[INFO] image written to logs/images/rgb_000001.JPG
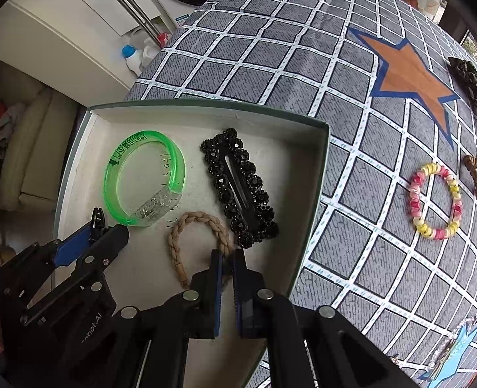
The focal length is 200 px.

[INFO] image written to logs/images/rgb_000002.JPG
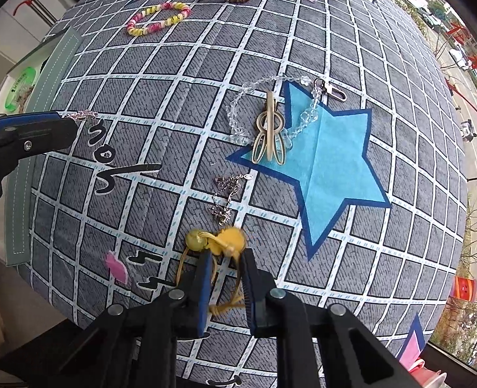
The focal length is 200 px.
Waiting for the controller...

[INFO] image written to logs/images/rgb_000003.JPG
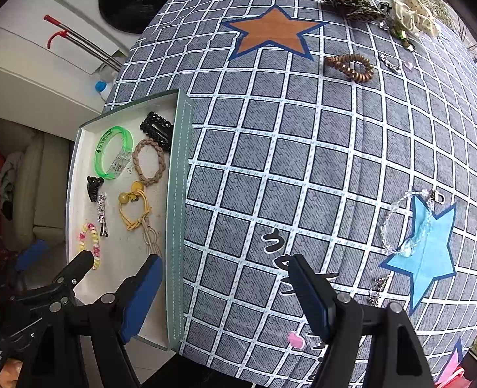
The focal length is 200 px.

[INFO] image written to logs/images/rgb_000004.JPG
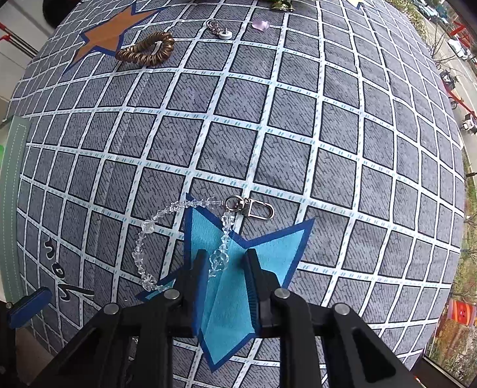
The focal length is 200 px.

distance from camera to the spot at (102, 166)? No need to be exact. approx. 14 cm
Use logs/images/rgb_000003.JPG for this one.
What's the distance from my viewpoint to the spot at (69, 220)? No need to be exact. approx. 23 cm
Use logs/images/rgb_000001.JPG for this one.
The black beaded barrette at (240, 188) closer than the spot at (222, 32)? yep
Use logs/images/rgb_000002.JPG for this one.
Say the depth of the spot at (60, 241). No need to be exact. approx. 11 cm
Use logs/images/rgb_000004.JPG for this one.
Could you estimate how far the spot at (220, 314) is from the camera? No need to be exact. approx. 12 cm
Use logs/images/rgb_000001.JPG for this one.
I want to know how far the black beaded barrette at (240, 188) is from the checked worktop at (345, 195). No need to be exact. approx. 7 cm
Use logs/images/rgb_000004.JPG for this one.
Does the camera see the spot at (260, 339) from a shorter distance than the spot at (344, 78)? yep
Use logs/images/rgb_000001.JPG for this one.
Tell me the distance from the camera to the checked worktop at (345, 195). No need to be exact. approx. 12 cm
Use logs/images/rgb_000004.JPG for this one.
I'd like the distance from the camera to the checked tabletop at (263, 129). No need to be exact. approx. 14 cm
